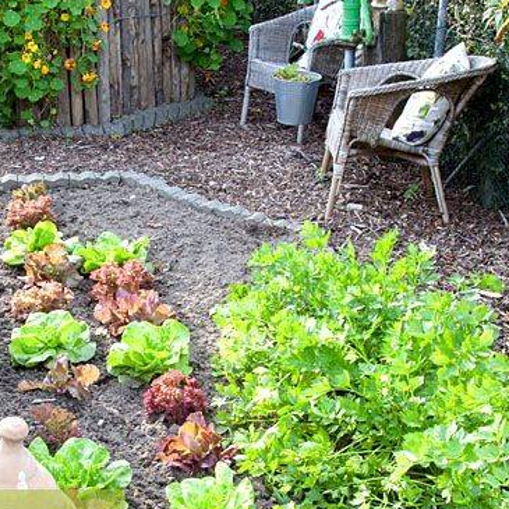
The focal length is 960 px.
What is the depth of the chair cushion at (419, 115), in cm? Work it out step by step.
Edge pixels: (436, 93), (406, 144)
Actual size ≈ 32.0 cm
Apparent size = √((436 - 406)² + (144 - 93)²) = 59 px
Distance from the camera = focal length · actual size / apparent size = 960 · 32.0 / 59 = 520.7 cm
